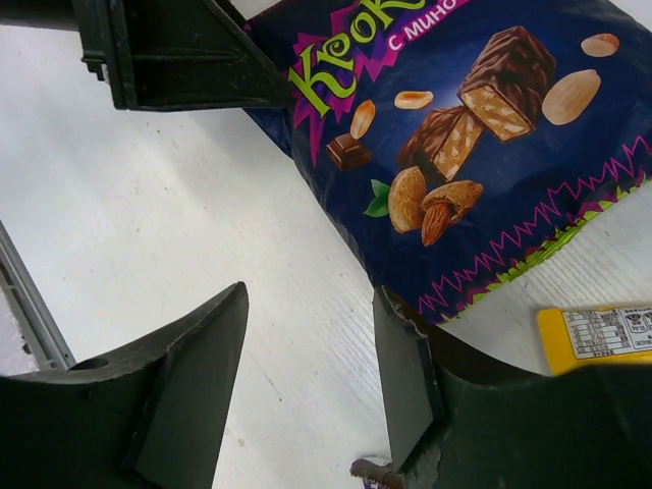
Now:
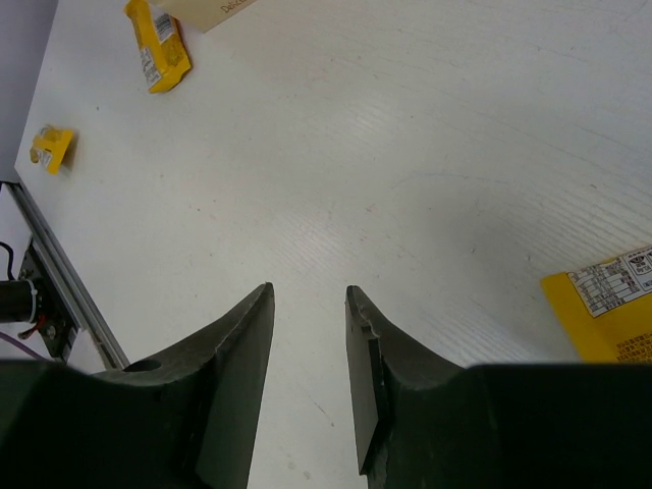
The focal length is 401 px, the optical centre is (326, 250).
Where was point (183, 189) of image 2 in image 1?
hidden
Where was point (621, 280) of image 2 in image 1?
[616, 333]
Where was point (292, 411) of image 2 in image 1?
[237, 377]
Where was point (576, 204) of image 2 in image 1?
[586, 246]
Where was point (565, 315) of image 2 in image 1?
[551, 350]
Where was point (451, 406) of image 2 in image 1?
on the gripper
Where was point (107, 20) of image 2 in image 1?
out of view
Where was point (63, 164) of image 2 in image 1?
out of view
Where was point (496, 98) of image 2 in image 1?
hidden
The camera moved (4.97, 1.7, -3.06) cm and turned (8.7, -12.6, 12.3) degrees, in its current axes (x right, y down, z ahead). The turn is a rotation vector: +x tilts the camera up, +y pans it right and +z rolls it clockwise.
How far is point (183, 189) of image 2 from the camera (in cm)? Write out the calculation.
Match in image 1: hidden, so can't triangulate
Estimated depth ≈ 41.0 cm
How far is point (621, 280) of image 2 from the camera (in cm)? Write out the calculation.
Match in image 1: (616, 333)
Lens distortion: small
With the camera's turn undone = (616, 333) rotated by (-8.7, 12.6, -12.3) degrees = (817, 332)
Disparity in x = 817 - 621 = 196 px
Pixels from centre = 817 - 326 = 491 px
Depth = (focal length · move right - pixels from centre · move ahead) / disparity = (401 · 4.97 - 491 · (-3.06)) / 196 = (1992.97 - (-1502.46)) / 196 = 3495.43 / 196 = 17.8 cm
